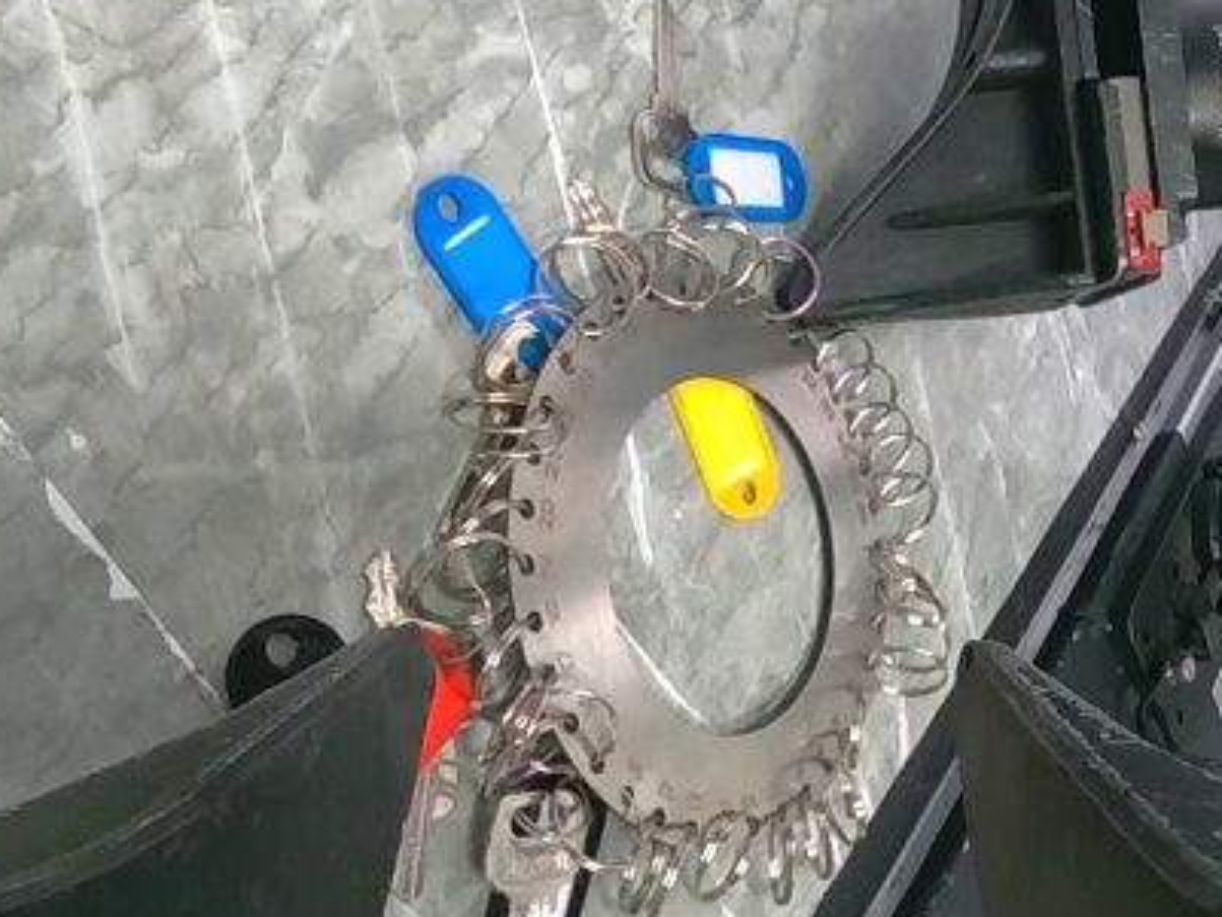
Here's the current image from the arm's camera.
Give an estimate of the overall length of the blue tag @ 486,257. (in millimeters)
42 mm end to end.
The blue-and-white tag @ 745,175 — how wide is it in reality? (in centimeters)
It's about 2.2 cm across.
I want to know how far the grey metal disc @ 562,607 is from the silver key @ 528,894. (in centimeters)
Close to 6.0 cm.
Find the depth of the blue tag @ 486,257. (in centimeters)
Approximately 25.1 cm.
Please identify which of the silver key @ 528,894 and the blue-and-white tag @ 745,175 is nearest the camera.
That's the silver key.
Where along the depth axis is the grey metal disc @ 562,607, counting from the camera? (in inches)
10.2 in.
